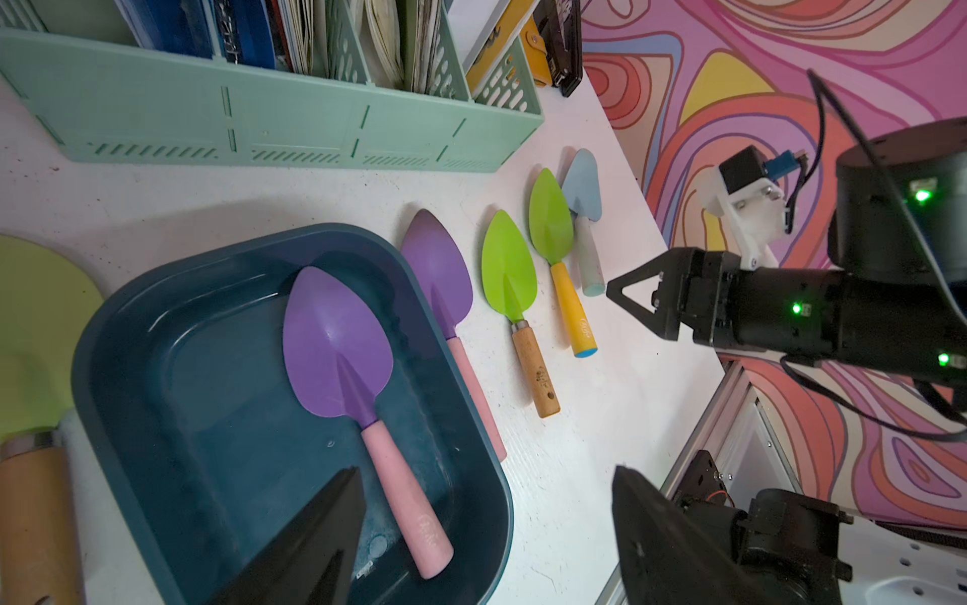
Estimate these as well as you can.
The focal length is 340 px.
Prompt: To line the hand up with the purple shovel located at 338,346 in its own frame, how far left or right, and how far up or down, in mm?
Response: 109 left, 55 down

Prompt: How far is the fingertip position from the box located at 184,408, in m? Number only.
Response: 0.214

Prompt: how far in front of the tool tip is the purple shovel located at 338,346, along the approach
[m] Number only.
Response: 0.147

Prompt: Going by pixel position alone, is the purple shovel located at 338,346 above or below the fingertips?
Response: above

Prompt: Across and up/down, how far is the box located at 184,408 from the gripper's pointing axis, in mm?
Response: 183 left, 61 down

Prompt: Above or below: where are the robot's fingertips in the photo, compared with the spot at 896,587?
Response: above

